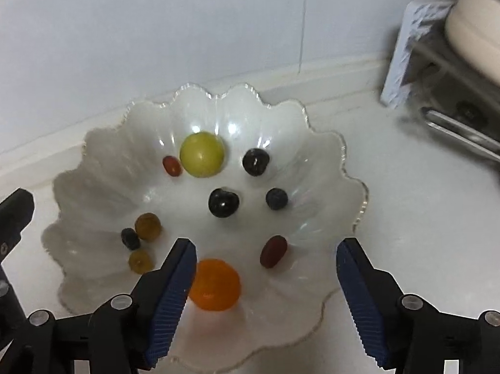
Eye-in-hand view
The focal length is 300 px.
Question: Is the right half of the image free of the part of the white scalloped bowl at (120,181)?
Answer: yes

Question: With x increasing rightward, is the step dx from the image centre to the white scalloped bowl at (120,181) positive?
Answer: no

